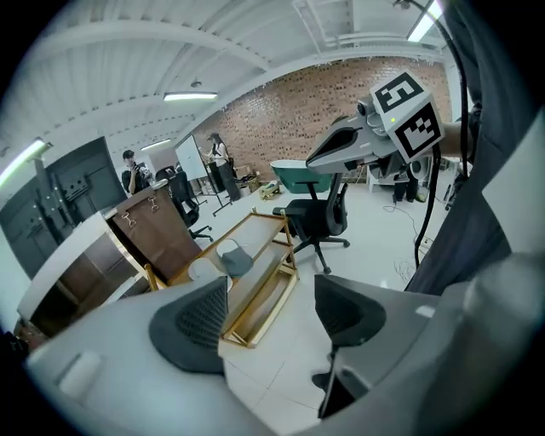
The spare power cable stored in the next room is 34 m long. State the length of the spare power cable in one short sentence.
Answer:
The spare power cable is 34 m long.
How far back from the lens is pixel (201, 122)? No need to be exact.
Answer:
~3.2 metres
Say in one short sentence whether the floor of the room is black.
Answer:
No, the floor is white.
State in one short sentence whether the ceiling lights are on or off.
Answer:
The ceiling lights are on.
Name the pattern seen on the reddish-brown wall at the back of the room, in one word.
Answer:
Brick
